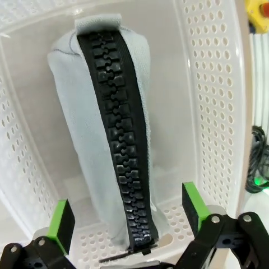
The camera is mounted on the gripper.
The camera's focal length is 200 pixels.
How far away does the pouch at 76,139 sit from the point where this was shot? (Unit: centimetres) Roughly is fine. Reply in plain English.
Looking through the camera, the pouch at 76,139 is about 19 cm away.
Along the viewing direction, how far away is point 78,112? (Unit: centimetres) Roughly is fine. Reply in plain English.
The estimated depth of point 78,112 from the camera is 17 cm.
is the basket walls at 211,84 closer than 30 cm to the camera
yes
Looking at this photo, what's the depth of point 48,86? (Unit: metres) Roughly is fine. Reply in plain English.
The estimated depth of point 48,86 from the camera is 0.18 m.
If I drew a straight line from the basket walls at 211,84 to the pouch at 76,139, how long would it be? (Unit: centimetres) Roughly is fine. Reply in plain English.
The distance of the basket walls at 211,84 from the pouch at 76,139 is about 14 cm.
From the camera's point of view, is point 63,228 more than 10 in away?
no
